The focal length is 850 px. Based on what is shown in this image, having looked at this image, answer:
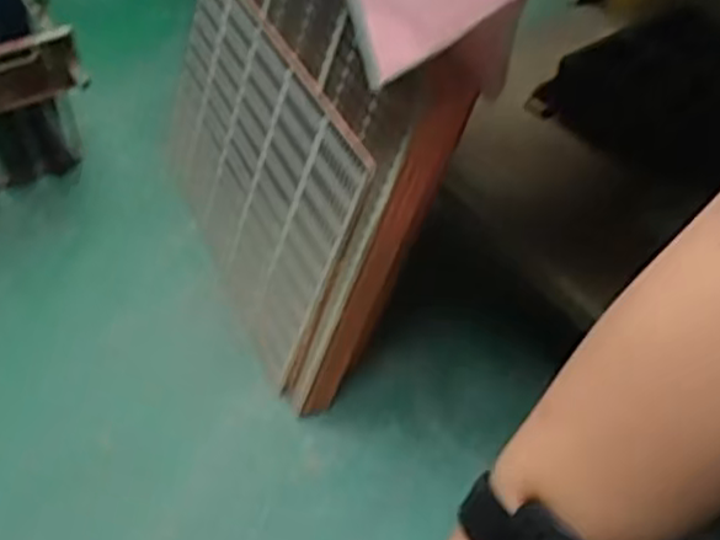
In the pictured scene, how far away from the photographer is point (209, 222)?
1045mm

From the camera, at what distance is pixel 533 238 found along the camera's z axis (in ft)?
2.90

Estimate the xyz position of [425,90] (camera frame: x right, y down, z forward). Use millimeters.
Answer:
(51, -143, 675)

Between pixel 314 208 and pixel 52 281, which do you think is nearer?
pixel 314 208

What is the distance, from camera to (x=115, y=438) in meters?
0.87

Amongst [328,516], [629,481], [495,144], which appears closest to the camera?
[629,481]

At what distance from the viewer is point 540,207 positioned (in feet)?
2.92

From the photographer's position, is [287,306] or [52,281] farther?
[52,281]

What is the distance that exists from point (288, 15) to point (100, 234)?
39.2cm

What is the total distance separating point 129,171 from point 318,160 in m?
0.47

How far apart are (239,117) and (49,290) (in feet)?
1.00

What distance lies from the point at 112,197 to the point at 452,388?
563 mm

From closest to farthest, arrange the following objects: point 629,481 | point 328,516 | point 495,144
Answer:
point 629,481 → point 328,516 → point 495,144

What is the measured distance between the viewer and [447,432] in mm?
856

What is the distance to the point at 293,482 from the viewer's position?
839mm

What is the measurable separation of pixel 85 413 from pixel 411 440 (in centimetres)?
34.5

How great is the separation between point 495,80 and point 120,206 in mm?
638

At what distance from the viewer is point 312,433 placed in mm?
866

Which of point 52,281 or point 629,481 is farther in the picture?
point 52,281

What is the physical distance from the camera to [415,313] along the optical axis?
873 millimetres

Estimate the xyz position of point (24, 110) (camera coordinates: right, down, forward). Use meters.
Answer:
(-0.430, -0.205, 1.059)

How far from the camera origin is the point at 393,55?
0.73 meters

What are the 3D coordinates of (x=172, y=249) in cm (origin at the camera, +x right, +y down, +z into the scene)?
(-23.9, -2.7, 106.9)
